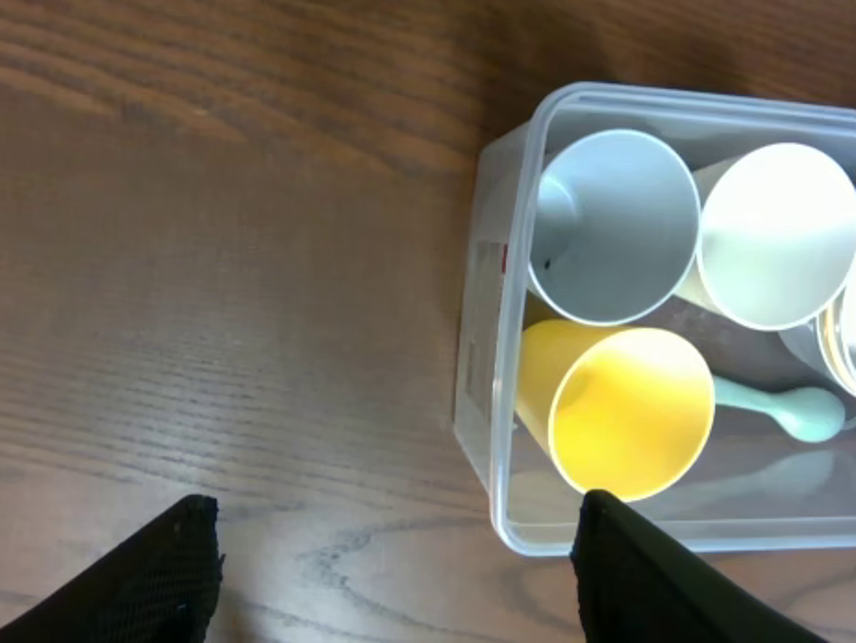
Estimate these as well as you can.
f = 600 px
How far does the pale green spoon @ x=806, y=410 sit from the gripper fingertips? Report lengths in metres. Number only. 0.371
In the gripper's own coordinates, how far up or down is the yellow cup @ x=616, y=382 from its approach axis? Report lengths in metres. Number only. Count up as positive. -0.093
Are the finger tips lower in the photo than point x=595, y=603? no
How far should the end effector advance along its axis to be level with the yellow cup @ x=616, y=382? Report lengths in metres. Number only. 0.183
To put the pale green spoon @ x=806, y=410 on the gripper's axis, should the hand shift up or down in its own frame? down
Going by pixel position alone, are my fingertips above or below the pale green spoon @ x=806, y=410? below
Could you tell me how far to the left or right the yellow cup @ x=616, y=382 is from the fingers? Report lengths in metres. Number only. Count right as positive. +0.115
